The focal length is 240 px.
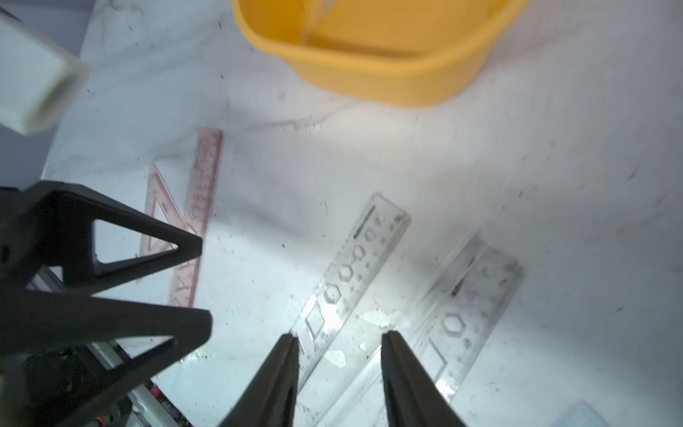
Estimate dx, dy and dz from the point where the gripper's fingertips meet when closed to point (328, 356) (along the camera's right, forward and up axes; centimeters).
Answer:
(-0.7, 8.1, -5.1)

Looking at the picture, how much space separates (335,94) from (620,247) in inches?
7.65

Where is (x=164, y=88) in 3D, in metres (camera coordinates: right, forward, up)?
(-0.192, 0.266, 0.125)

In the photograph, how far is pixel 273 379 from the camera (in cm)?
6.9

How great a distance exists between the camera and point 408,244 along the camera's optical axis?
163mm

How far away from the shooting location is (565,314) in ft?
0.432

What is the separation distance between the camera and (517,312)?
0.457 feet

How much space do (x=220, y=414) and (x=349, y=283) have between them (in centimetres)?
16.1

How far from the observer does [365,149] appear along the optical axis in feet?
0.585

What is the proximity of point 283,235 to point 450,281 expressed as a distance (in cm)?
12.7

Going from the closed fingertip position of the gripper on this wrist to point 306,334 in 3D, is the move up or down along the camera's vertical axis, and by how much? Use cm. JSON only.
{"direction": "down", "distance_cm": 3.9}

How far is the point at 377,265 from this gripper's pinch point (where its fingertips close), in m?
0.080

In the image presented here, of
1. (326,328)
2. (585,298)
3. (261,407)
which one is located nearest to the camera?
(261,407)

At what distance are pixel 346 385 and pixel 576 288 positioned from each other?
0.151 meters

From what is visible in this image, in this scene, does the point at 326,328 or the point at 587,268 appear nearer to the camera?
the point at 587,268

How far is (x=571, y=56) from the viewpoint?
0.139 metres

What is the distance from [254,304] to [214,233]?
0.240 ft

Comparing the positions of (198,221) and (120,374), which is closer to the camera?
(120,374)

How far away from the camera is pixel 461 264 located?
151 millimetres

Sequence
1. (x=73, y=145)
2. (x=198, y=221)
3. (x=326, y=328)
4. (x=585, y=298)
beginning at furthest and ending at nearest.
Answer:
(x=73, y=145), (x=198, y=221), (x=326, y=328), (x=585, y=298)

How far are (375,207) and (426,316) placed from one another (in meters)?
0.075

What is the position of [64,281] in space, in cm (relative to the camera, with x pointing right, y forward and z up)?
(-16.8, 14.8, -4.2)

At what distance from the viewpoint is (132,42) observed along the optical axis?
11.57 inches

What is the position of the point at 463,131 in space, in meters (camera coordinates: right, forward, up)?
(0.083, 0.156, 0.047)

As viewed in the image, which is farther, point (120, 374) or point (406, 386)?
point (120, 374)

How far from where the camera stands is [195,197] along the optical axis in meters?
0.235

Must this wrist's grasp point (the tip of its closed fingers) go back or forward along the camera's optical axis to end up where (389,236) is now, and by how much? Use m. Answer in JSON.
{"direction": "forward", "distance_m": 0.072}
